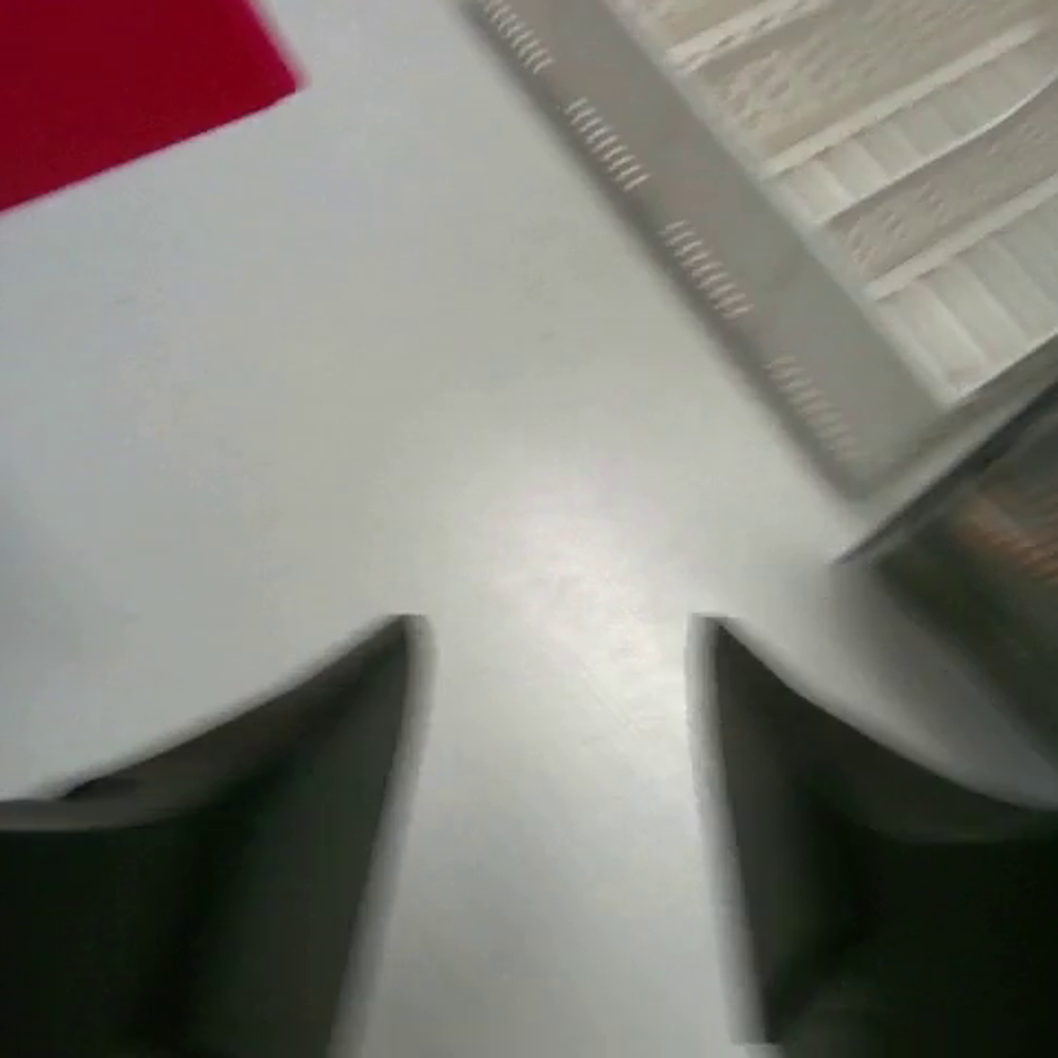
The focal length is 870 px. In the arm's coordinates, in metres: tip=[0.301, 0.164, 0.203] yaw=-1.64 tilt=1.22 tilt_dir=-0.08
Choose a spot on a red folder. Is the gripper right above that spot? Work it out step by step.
Red folder: at (18, 98)
Where the gripper would land: (560, 749)
Error right in the image ~ -0.264 m
Error up in the image ~ 0.297 m
Image right, in the arm's axes = (cos(yaw), sin(yaw)) = (cos(-1.64), sin(-1.64)) = (-0.069, -0.998)
Image up, in the arm's axes = (-sin(yaw), cos(yaw)) = (0.998, -0.069)
Move = error right * image right + error up * image up = -0.264 * (-0.069, -0.998) + 0.297 * (0.998, -0.069) = (0.315, 0.243) m
New position = tip + move = (0.301, 0.164) + (0.315, 0.243) = (0.616, 0.407) m
Distance to move = sqrt(0.315**2 + 0.243**2) = 0.398 m
Lined up (within 0.02 m)? 0.398 >= 0.02, so no
